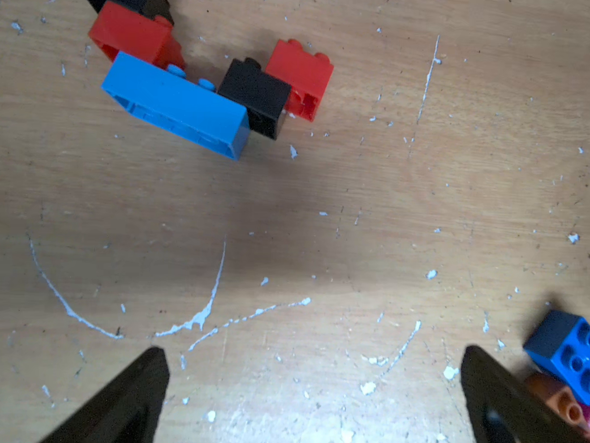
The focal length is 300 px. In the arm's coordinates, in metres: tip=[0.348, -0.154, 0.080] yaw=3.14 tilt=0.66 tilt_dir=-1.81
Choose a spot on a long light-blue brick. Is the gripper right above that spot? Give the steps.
Long light-blue brick: at (177, 104)
Spot straight below the gripper: (283, 310)
Gap right in the image ≈ -0.053 m
Gap up in the image ≈ 0.094 m
Image right, in the arm's axes = (cos(yaw), sin(yaw)) = (cos(3.14), sin(3.14)) = (-1.000, 0.002)
Image up, in the arm's axes = (-sin(yaw), cos(yaw)) = (-0.002, -1.000)
Move = gap right · image right + gap up · image up = -0.053 · (-1.000, 0.002) + 0.094 · (-0.002, -1.000) = (0.053, -0.094) m
Target = tip + move = (0.348, -0.154) + (0.053, -0.094) = (0.401, -0.248) m
Length of the move = √(0.053² + (-0.094)²) = 0.108 m
Lined up (within 0.02 m)? 0.108 ≥ 0.02, so no
